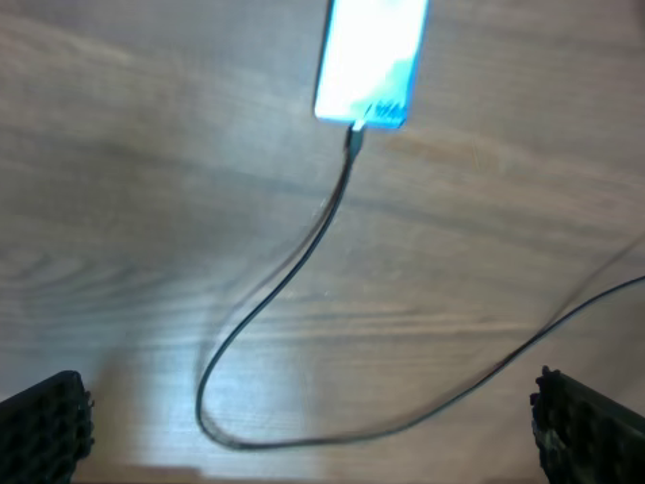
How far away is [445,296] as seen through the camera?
1.379 feet

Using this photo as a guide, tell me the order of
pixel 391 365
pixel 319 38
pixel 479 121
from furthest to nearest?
pixel 391 365 → pixel 479 121 → pixel 319 38

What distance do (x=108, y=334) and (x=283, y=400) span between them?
0.165 meters

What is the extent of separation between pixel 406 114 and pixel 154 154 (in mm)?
202

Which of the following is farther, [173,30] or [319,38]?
[319,38]

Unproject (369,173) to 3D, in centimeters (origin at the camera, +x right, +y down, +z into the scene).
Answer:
(3.9, -5.7, 37.2)

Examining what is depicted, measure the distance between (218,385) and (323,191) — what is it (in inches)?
7.66

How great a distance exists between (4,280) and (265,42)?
268 mm

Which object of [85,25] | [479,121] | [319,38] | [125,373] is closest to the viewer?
[85,25]

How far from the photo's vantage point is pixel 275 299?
1.241 ft

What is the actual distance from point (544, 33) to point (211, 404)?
1.420 ft

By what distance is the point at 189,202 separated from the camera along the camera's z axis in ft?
1.118

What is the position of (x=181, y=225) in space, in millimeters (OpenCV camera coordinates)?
(-112, -13, 343)

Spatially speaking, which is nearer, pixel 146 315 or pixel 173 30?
pixel 173 30

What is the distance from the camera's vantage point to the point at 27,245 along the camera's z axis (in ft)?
1.043

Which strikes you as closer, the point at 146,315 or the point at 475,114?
the point at 146,315

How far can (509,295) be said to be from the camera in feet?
1.437

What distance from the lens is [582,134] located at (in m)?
0.414

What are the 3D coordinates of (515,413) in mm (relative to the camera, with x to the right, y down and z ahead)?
(206, 183, 479)

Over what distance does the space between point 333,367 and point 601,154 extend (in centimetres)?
32.1

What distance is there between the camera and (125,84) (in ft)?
1.014

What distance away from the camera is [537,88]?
1.283 ft

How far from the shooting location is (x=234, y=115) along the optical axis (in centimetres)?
33.3
